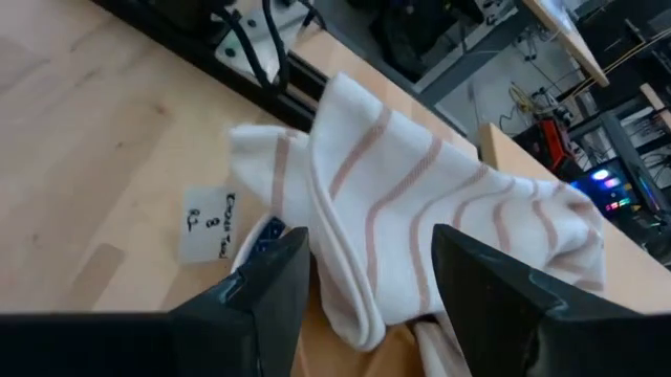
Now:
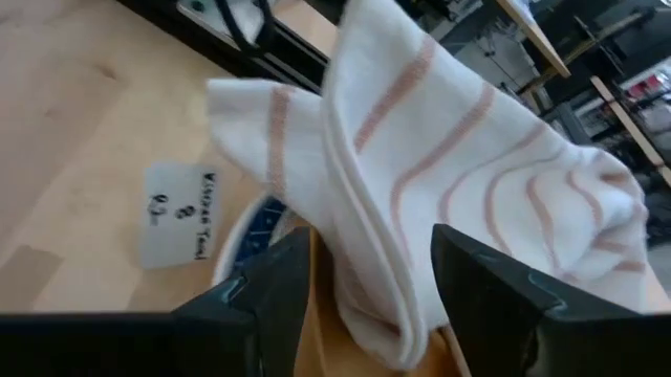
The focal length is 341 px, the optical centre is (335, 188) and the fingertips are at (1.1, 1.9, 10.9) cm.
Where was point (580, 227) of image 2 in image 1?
[535, 250]
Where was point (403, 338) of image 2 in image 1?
[361, 326]
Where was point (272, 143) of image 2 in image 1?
[276, 176]
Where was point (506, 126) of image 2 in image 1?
[454, 169]
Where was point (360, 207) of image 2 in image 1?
[331, 231]
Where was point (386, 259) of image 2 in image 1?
[350, 271]
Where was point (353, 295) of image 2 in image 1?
[332, 295]
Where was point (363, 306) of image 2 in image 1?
[338, 303]
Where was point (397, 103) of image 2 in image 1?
[363, 154]
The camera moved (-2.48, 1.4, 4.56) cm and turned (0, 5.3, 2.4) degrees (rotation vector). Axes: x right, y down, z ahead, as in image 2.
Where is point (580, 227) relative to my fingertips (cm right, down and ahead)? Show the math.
In image 1: (535, 250)
Lens distortion: small
Corrected for the turn = (535, 250) rotated by (0, -5.3, -2.4) degrees = (497, 240)
Disparity in x = 497 − 580 = -83 px
Pixels from centre = 497 − 335 = 162 px
Depth = (focal length × move right − pixels from centre × move ahead) ÷ disparity = (341 × (-2.48) − 162 × 4.56) ÷ (-83) = (-845.68 − 738.72) ÷ (-83) = -1584.4 ÷ (-83) = 19.1 cm
Right of the camera ≈ 13.9 cm
Down from the camera ≈ 2.2 cm
Offset = (right, down, depth) − fingertips = (13.9, 2.2, 19.1) − (1.1, 1.9, 10.9) = (12.8, 0.3, 8.2) cm
If I closed now, would that point be between the fingertips? no
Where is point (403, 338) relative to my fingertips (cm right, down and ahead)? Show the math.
In image 1: (361, 326)
Lens distortion: small
Corrected for the turn = (361, 326) rotated by (0, -5.3, -2.4) degrees = (335, 325)
Disparity in x = 335 − 403 = -68 px
Pixels from centre = 335 − 335 = 0 px
Depth = (focal length × move right − pixels from centre × move ahead) ÷ disparity = (341 × (-2.48) − 0 × 4.56) ÷ (-68) = (-845.68 − 0) ÷ (-68) = -845.68 ÷ (-68) = 12.4 cm
Right of the camera = (x − centre x) × depth ÷ focal length = (403 − 335) × 12.4 ÷ 341 = 2.5 cm
Down from the camera = (y − centre y) × depth ÷ focal length = (338 − 188) × 12.4 ÷ 341 = 5.5 cm
Offset = (right, down, depth) − fingertips = (2.5, 5.5, 12.4) − (1.1, 1.9, 10.9) = (1.4, 3.6, 1.5) cm
If I closed now, would that point be between the fingertips? no
